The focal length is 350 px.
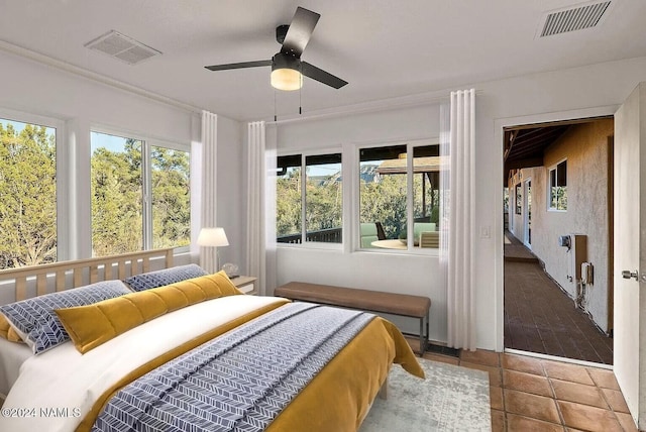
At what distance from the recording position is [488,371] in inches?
116

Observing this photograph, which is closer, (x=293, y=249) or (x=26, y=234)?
(x=26, y=234)

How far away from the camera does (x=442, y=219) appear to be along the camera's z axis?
348 centimetres

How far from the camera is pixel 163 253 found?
358 cm

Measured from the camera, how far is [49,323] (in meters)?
2.05

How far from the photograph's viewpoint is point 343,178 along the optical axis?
413 centimetres

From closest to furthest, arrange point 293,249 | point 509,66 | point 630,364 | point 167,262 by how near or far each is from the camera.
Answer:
point 630,364 < point 509,66 < point 167,262 < point 293,249

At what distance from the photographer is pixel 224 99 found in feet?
12.5

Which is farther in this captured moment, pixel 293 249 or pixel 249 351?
pixel 293 249

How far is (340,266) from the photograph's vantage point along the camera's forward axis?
4121 millimetres

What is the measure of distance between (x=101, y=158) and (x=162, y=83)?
918 millimetres

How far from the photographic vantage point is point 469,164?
330 centimetres

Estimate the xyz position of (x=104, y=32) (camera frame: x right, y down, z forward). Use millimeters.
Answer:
(-1492, -1251, 2373)

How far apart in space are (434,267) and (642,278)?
1.68 m

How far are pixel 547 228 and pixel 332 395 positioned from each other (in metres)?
6.59

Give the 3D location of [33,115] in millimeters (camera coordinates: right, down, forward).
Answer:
(-2341, -813, 2812)

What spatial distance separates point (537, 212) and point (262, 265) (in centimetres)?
663

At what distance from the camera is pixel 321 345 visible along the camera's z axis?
6.61 ft

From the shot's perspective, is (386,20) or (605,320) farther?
(605,320)

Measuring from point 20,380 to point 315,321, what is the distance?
1.64 meters

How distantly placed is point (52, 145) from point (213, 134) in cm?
157

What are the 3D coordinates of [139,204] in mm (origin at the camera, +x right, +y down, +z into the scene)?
(-1926, -122, 3652)

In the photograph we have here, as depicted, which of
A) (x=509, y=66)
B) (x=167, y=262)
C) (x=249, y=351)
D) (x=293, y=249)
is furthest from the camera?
(x=293, y=249)
